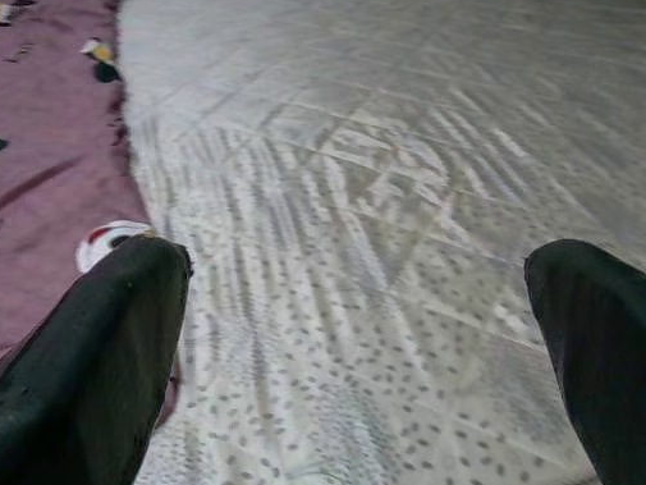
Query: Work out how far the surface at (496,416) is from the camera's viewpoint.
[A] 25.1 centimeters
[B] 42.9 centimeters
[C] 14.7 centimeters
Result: [B] 42.9 centimeters
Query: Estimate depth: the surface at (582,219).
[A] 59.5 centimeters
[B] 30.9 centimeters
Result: [A] 59.5 centimeters
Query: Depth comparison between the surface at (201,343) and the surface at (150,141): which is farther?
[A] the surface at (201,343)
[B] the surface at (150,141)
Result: [B] the surface at (150,141)
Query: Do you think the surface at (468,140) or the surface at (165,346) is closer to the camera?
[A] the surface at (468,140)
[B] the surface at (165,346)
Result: [B] the surface at (165,346)
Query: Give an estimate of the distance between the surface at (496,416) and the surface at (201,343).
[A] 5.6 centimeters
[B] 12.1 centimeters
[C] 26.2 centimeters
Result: [C] 26.2 centimeters
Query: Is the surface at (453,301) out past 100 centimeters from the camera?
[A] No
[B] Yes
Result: [A] No
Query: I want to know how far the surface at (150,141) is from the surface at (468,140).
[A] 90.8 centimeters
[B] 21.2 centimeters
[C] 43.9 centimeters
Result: [C] 43.9 centimeters
